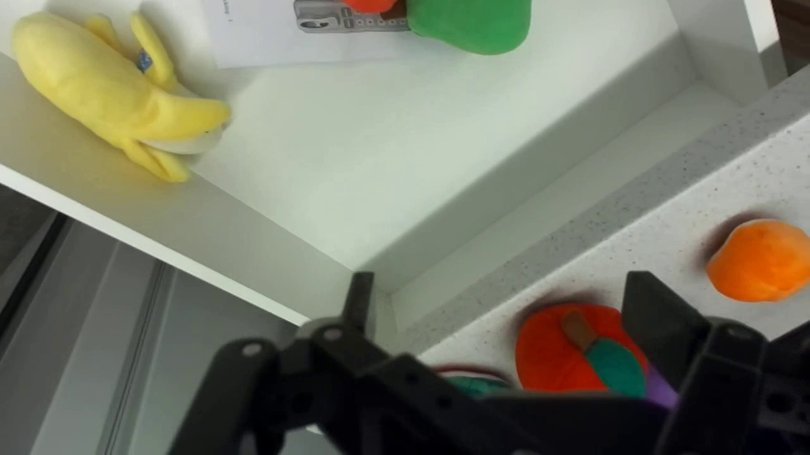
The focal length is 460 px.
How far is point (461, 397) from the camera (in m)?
0.086
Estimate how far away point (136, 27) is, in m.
0.296
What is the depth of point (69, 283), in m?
0.511
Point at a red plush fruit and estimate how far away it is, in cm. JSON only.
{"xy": [547, 348], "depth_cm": 28.6}
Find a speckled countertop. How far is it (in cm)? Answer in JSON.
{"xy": [677, 215], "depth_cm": 28.1}
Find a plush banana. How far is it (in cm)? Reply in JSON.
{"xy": [83, 83], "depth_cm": 28.1}
